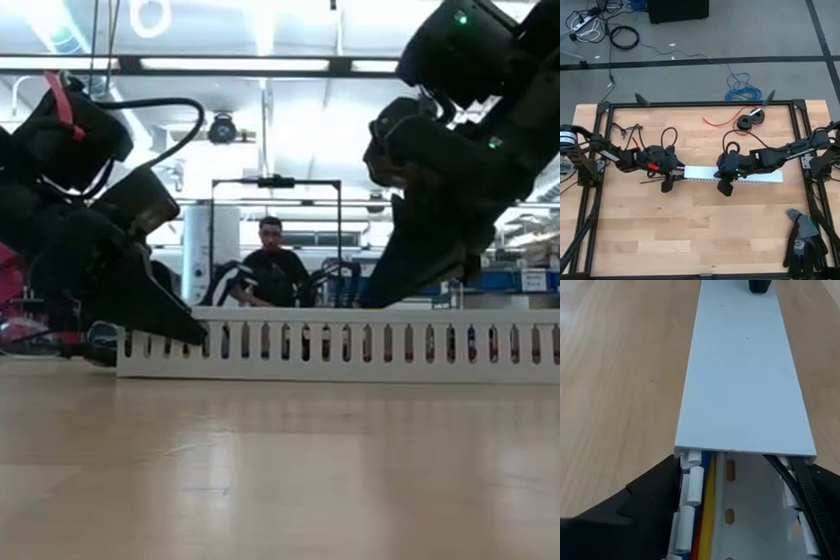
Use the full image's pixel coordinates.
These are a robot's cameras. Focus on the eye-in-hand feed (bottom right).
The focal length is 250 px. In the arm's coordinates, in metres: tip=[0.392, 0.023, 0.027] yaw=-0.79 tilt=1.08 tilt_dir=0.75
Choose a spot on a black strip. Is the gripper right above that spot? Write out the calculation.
Black strip: at (805, 501)
Going straight down, the gripper lands at: (737, 466)
Offset right in the image ≈ 0.018 m
Offset up in the image ≈ -0.024 m
Image right, in the arm's axes = (cos(yaw), sin(yaw)) = (cos(-0.79), sin(-0.79)) = (0.704, -0.710)
Image up, in the arm's axes = (-sin(yaw), cos(yaw)) = (0.710, 0.704)
Move = offset right × image right + offset up × image up = 0.018 × (0.704, -0.710) + (-0.024) × (0.710, 0.704) = (-0.004, -0.030) m
Goal = tip + move = (0.392, 0.023) + (-0.004, -0.030) = (0.388, -0.007) m
Distance to move = √((-0.004)² + (-0.030)²) = 0.030 m
Lined up (within 0.02 m)? 0.030 ≥ 0.02, so no
